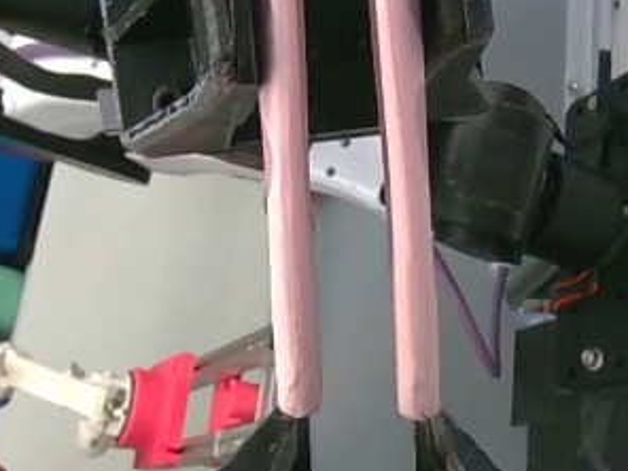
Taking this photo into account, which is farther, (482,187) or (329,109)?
(482,187)

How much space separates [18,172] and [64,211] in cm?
17.5

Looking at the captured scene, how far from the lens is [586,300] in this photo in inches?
19.69

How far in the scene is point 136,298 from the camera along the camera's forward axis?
2.175 meters

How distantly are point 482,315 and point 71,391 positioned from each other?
26.54 inches

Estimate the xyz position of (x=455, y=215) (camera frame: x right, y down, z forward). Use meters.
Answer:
(0.073, -0.010, 0.431)

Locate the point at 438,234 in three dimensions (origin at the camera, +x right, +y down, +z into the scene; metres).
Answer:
(0.067, 0.000, 0.448)

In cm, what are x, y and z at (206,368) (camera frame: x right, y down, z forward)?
(-13.6, 17.1, 107.3)

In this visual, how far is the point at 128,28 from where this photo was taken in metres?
0.168

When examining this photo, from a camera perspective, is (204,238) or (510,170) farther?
(204,238)

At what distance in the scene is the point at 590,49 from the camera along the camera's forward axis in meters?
0.582

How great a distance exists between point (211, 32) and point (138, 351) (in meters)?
2.099

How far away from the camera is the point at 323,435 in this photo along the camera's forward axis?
78.6 cm

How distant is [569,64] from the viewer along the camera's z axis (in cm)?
59.8

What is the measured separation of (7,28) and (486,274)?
0.424m

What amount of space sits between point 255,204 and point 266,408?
4.766 ft

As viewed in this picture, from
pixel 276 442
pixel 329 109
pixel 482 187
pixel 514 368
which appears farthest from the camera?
pixel 514 368

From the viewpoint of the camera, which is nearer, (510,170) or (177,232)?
(510,170)

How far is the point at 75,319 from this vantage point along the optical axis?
83.23 inches

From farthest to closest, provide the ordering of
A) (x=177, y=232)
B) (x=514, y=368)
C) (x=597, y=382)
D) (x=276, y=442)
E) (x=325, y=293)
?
(x=177, y=232)
(x=325, y=293)
(x=514, y=368)
(x=597, y=382)
(x=276, y=442)

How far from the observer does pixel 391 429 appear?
67.4 centimetres

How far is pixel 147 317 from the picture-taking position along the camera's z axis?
217.2 cm
